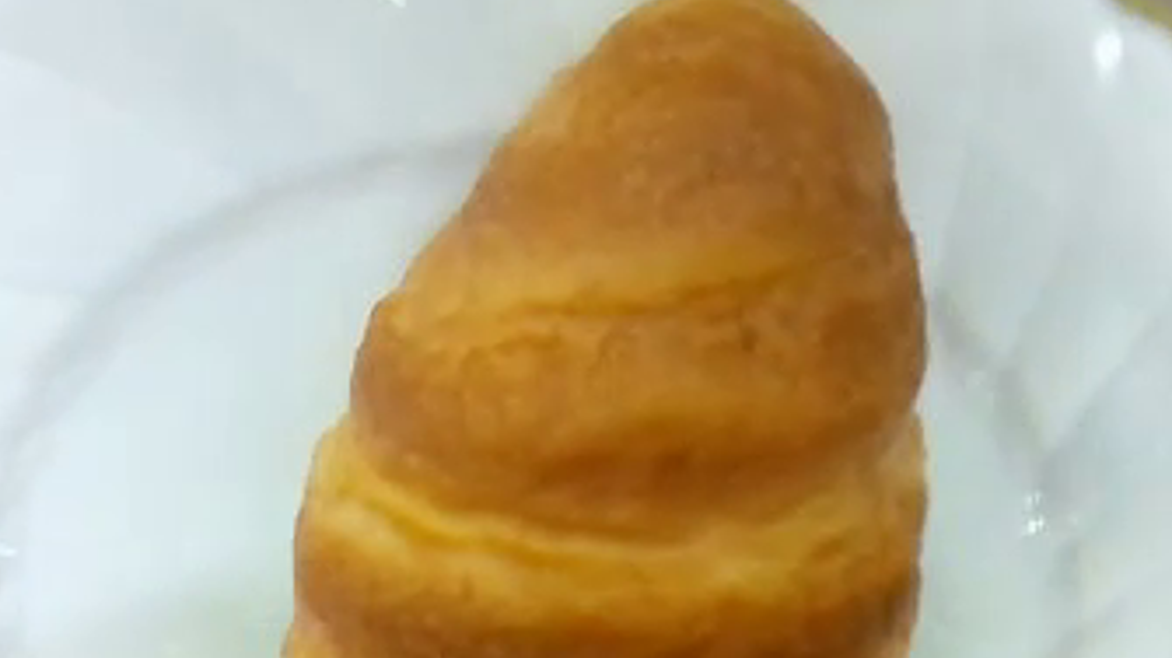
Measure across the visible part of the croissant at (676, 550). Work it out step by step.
Real size ≈ 5.4 cm
Endpoints: (297, 513), (917, 575)
Apparent size = √((917 - 297)² + (575 - 513)²) = 623 px
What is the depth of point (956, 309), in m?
0.130
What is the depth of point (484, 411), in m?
0.099
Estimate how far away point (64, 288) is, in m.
0.134
